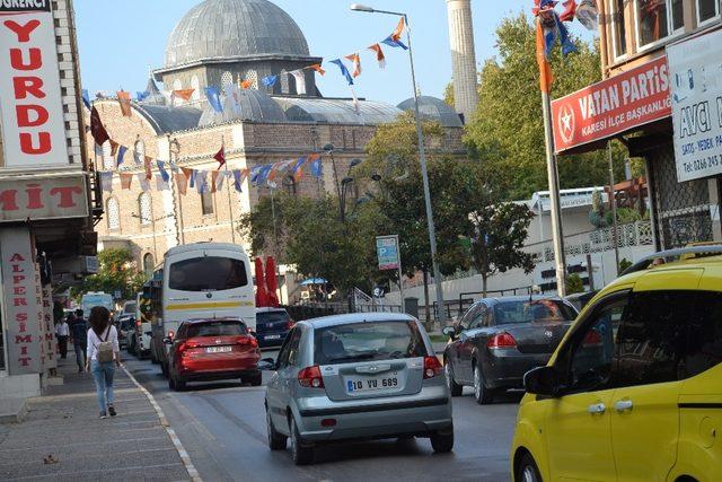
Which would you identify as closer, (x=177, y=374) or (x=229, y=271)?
(x=177, y=374)

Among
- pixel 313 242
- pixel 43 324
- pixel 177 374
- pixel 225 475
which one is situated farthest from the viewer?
pixel 313 242

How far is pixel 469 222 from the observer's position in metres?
59.3

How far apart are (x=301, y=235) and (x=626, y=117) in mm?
47271

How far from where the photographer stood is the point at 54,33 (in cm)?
3388

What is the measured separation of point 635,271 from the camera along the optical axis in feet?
27.1

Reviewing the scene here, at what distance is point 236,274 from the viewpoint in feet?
135

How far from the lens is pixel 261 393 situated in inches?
1128

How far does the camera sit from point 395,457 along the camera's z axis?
49.6 feet

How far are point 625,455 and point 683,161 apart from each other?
1305 centimetres

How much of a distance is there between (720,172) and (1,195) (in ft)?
60.4

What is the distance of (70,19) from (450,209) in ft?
73.7

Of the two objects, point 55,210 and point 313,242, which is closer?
point 55,210

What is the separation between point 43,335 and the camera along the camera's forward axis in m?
35.8

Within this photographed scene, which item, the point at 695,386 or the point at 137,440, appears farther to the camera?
the point at 137,440

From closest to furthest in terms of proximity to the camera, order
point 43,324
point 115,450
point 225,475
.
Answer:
point 225,475, point 115,450, point 43,324

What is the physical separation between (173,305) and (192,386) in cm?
674

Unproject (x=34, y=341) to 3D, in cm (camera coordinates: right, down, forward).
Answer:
(-704, 216, 3356)

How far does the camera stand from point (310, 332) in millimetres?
15250

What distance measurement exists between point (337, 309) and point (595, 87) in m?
50.6

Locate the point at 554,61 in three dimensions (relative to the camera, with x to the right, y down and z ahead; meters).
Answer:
(9.89, -9.17, 79.56)

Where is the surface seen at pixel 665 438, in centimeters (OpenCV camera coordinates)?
(142, 92, 727)

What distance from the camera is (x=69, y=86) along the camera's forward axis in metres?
33.8
